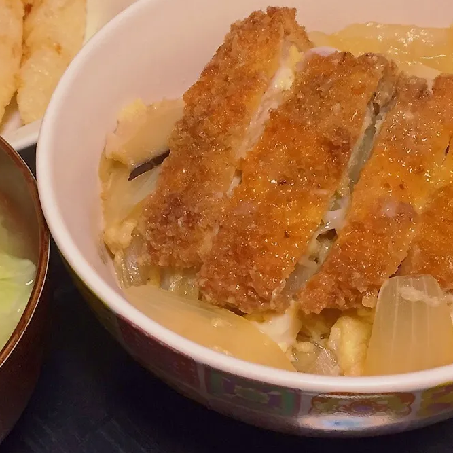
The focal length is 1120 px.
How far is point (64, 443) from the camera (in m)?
0.34
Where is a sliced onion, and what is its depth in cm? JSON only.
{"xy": [208, 325], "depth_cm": 30.1}
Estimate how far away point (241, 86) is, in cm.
32.9
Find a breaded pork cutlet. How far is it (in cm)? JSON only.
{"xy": [216, 136], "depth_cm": 32.4}
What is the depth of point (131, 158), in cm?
34.5
